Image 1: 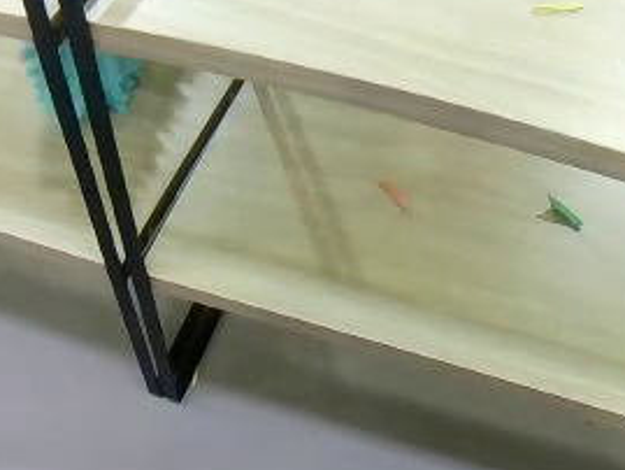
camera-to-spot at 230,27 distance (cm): 32.5
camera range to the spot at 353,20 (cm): 33.0
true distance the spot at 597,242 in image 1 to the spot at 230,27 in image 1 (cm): 28.0
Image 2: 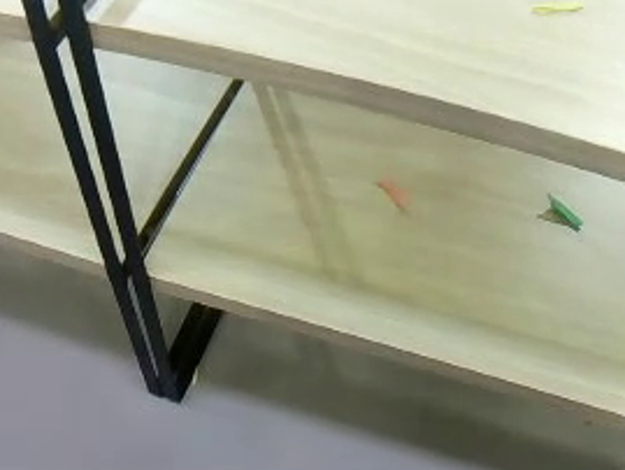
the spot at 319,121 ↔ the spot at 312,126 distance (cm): 0.7
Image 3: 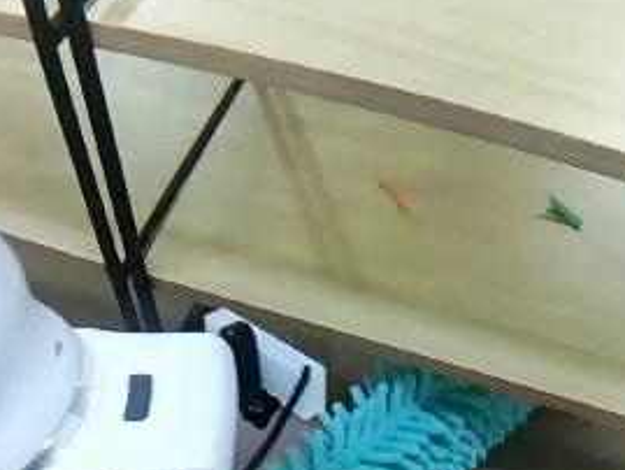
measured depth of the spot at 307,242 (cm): 48.9
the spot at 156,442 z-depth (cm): 28.3
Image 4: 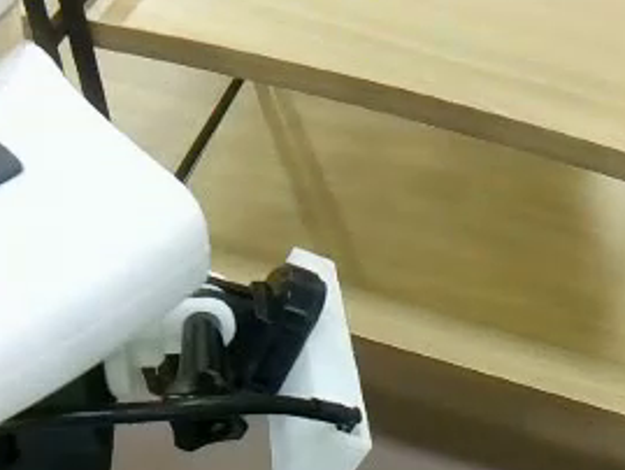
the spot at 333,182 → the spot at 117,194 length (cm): 38.8
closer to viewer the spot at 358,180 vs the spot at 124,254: spot at 124,254
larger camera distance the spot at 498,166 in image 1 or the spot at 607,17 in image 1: spot at 498,166 in image 1
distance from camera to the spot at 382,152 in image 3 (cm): 53.6
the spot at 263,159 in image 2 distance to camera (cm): 53.2
